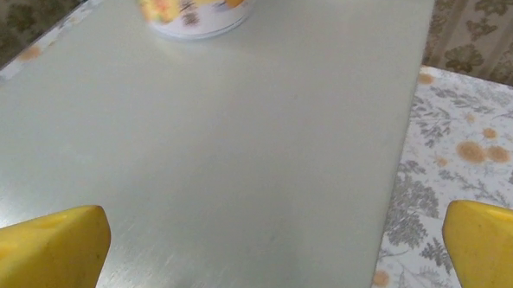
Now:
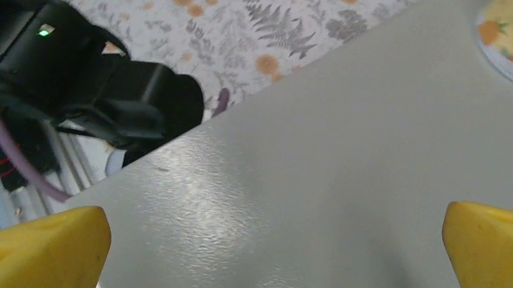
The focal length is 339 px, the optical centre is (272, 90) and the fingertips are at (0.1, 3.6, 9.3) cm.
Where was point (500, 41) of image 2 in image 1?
[152, 12]
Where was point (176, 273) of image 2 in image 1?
out of view
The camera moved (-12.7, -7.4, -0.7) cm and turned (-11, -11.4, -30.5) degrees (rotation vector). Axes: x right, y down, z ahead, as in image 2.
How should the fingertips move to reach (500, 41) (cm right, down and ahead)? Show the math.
Match in image 1: (152, 12)
Lens distortion: small
Without the rotation = (152, 12) rotated by (11, 11.4, 30.5) degrees = (289, -90)
Disparity in x = 289 - 500 = -211 px
Pixels from centre = 289 - 272 = 17 px
Depth = (focal length * move right - pixels from centre * move ahead) / disparity = (339 * (-12.7) - 17 * (-0.7)) / (-211) = (-4305.3 - (-11.9)) / (-211) = -4293.4 / (-211) = 20.3 cm
Right of the camera: about 13.8 cm
Down from the camera: about -3.0 cm
Offset = (right, down, depth) - fingertips = (13.8, -3.0, 20.3) - (0.1, 3.6, 9.3) = (13.7, -6.6, 11.0) cm
Would the fingertips close on that exact spot? no
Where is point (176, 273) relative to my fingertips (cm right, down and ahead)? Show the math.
Match in image 1: out of view, so can't triangulate
Depth by eye: about 13.9 cm
Right of the camera = (x - centre x) * depth / focal length = (176 - 272) * 13.9 / 339 = -3.9 cm
Down from the camera = (y - centre y) * depth / focal length = (273 - 90) * 13.9 / 339 = 7.5 cm
Offset = (right, down, depth) - fingertips = (-3.9, 7.5, 13.9) - (0.1, 3.6, 9.3) = (-4.0, 3.9, 4.6) cm
Would the fingertips close on that exact spot? no
